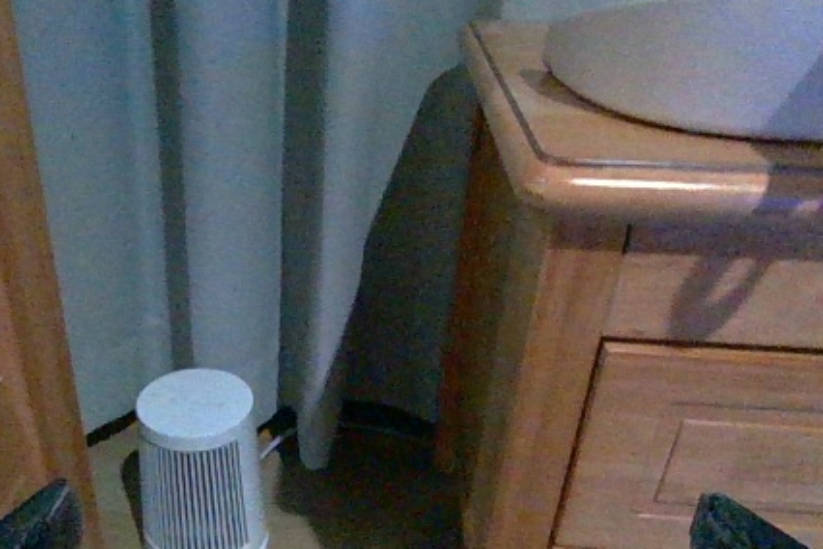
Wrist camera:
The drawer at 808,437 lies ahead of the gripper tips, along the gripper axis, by 25.2 centimetres.
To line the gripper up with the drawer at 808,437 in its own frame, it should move 25.4 centimetres right and 17.3 centimetres down.
